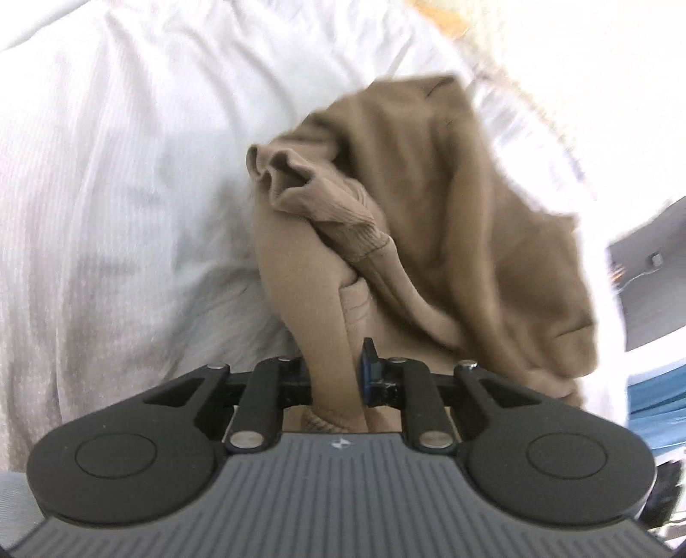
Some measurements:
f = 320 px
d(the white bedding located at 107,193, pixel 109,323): 0.132 m.
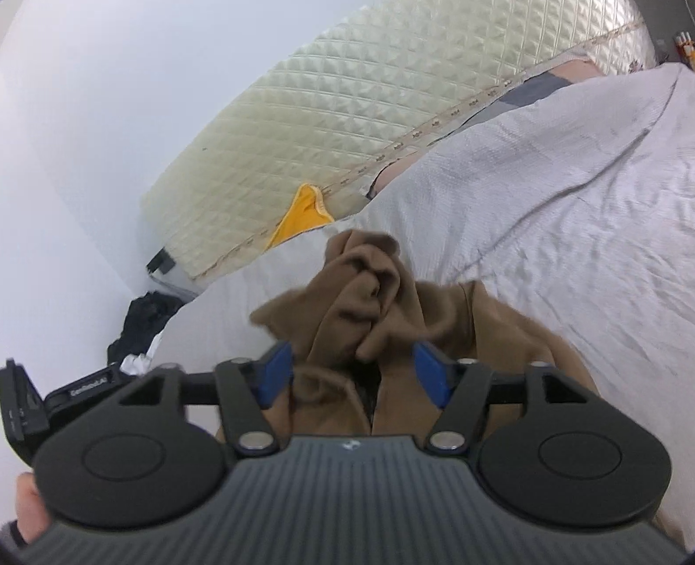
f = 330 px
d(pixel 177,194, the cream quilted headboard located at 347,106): 0.589 m.
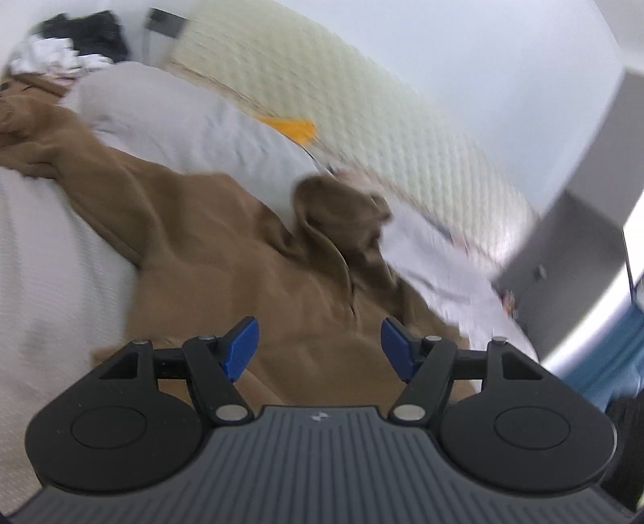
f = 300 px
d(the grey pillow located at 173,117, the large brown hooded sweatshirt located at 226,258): 0.424 m.
